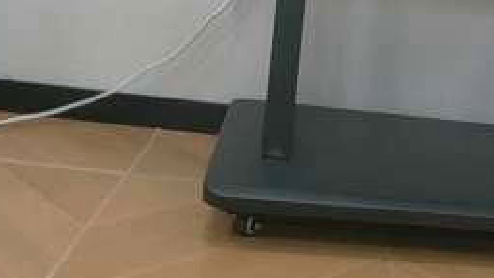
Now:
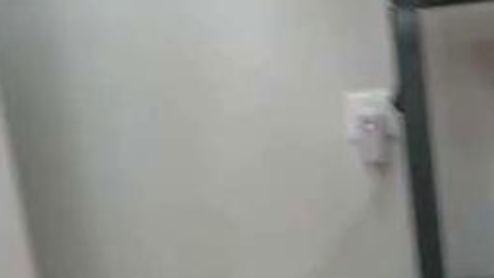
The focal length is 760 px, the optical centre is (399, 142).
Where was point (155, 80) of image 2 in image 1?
out of view
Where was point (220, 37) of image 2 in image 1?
out of view
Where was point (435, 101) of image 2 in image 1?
out of view
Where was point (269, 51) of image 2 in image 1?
out of view
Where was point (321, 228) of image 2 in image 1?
[174, 24]
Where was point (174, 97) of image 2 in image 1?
out of view
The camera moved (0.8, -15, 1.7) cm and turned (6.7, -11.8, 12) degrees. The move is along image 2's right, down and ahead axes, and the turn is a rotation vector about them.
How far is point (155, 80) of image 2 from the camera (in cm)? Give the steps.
Match in image 1: out of view, so can't triangulate
Depth by eye ≈ 135.5 cm
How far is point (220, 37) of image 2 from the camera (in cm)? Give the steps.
Match in image 1: out of view, so can't triangulate
Depth by eye ≈ 133.2 cm
